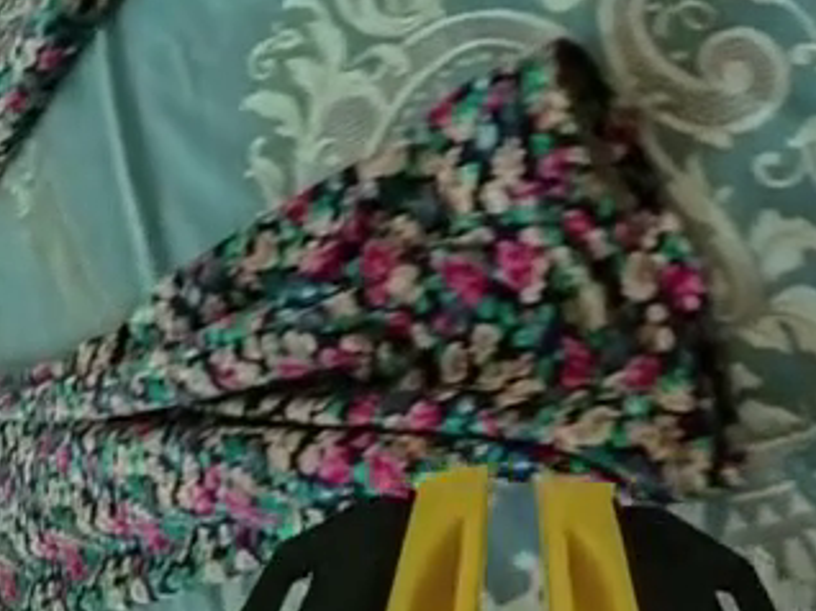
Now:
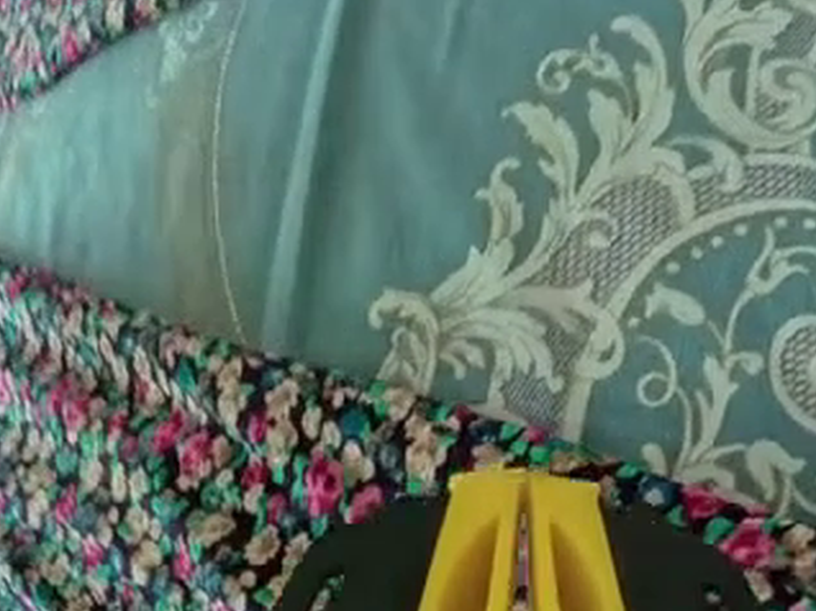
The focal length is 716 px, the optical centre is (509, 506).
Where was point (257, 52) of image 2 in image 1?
[73, 161]
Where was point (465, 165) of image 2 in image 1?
[232, 159]
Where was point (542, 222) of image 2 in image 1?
[294, 168]
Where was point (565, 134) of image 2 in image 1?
[285, 101]
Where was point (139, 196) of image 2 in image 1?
[42, 306]
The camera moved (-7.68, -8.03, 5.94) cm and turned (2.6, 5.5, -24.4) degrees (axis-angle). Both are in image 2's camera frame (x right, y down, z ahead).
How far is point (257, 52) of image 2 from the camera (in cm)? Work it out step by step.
Match in image 1: (73, 161)
Lens distortion: too large to triangulate
Estimated depth ≈ 33.1 cm
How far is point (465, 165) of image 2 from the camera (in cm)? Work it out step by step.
Match in image 1: (232, 159)
Lens distortion: too large to triangulate
Estimated depth ≈ 28.6 cm
